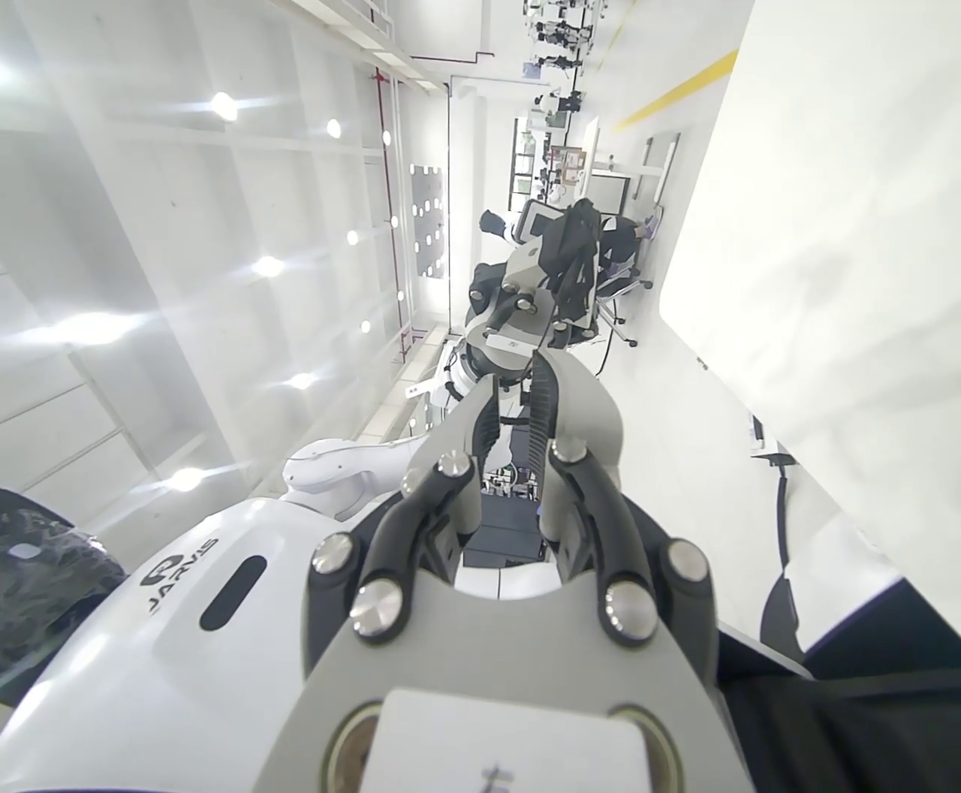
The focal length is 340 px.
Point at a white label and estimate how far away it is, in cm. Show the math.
Location: (432, 742)
Edges: (374, 741), (643, 741)
Size in pixels = 643 - 374 = 269 px
Actual size: about 3.7 cm
Distance from the camera = focal length * actual size / size in pixels = 340 * 3.7 / 269 = 4.7 cm
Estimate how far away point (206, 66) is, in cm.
345.1
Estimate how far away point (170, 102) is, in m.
3.20
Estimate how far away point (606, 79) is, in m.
4.61
